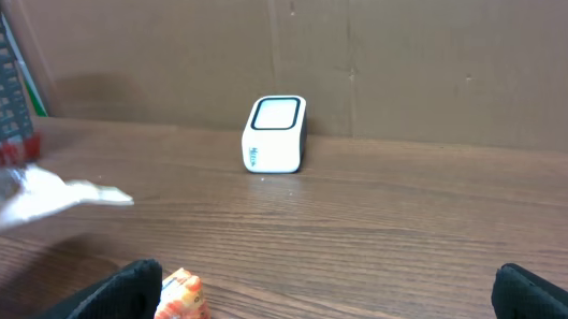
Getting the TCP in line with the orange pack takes 11 centimeters left and 16 centimeters down.
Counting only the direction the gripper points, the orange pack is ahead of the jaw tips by 12 centimeters.
